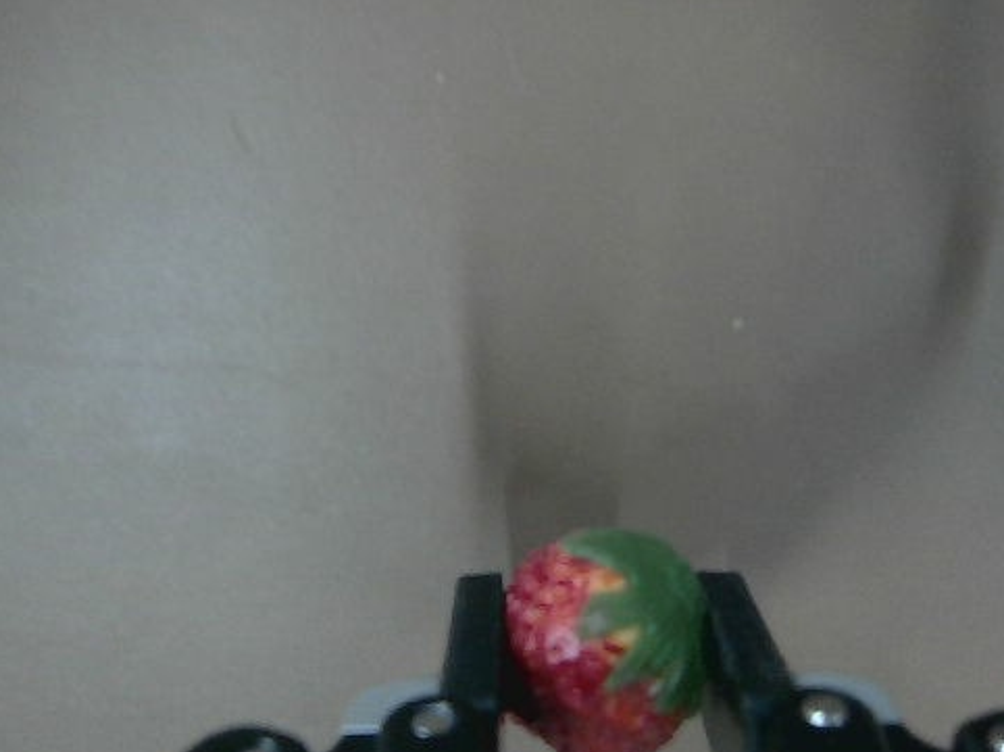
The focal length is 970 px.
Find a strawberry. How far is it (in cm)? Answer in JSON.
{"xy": [603, 605], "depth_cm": 13.1}
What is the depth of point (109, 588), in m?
0.163
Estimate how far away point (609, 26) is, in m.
0.142
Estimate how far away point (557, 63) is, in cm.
14.3
